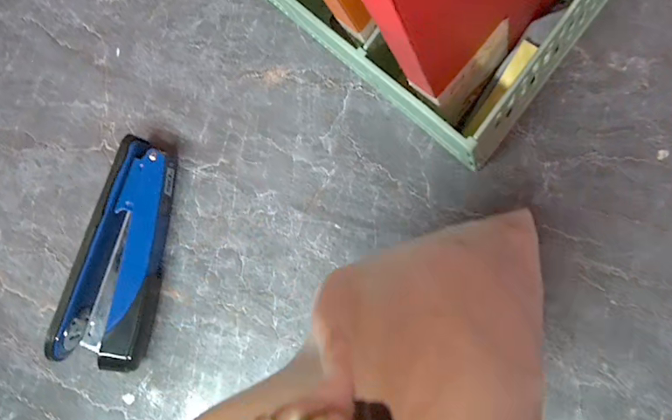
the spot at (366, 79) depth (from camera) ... 15.9 in
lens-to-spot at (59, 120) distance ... 19.4 in
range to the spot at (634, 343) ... 14.6 in
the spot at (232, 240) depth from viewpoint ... 17.5 in
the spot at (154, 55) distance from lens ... 18.6 in
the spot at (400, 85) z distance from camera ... 13.9 in
